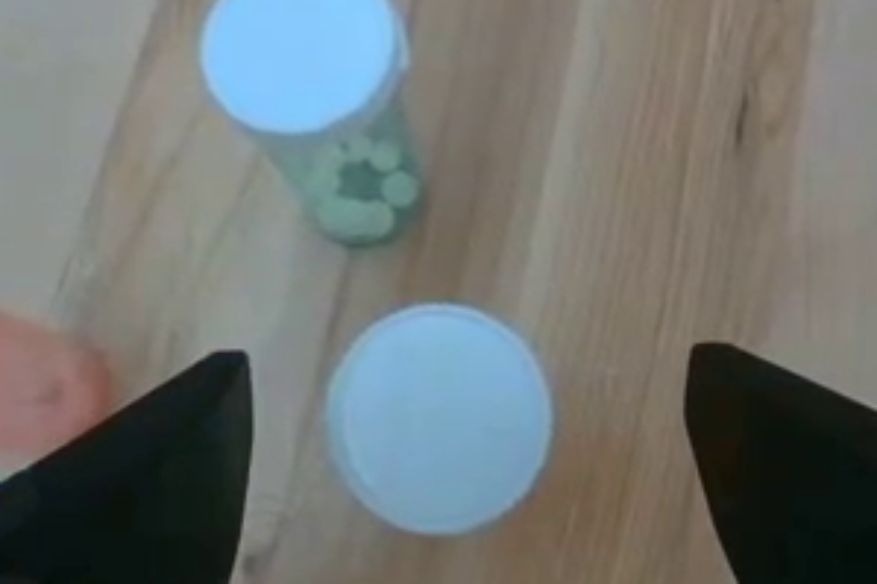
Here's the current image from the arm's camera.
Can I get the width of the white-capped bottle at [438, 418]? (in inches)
1.0 in.
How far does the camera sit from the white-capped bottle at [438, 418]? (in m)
0.109 m.
